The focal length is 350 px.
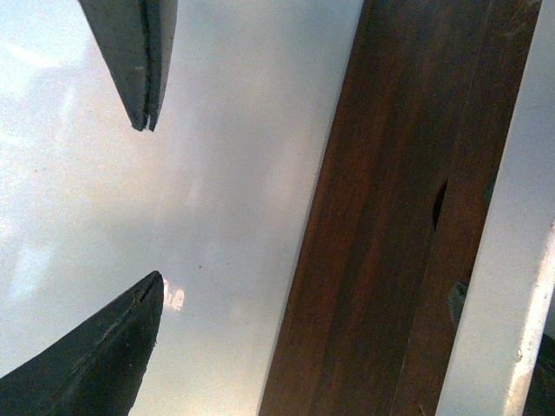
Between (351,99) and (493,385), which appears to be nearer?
(493,385)

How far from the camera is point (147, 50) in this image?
0.070 m

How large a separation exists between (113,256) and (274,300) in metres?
0.109

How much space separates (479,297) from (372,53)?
7.54 inches

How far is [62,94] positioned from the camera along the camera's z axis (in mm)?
161

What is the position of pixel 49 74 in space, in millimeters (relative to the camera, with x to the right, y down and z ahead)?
(-105, -63, 157)

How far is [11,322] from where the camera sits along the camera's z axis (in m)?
0.159

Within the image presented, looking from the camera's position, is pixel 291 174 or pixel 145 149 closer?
pixel 145 149

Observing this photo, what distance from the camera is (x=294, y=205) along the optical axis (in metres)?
0.238

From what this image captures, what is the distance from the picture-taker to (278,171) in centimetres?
22.8

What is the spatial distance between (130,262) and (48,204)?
4.8 cm

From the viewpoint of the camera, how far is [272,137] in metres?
0.223

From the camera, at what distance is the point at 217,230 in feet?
0.685

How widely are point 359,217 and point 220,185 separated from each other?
83mm

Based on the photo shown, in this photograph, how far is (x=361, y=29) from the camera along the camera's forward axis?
0.788ft

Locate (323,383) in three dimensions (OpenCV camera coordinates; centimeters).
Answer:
(2.5, 9.4, 18.7)

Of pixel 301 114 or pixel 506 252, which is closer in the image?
pixel 506 252

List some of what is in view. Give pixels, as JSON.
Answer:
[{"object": "drawer", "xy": [496, 87]}]
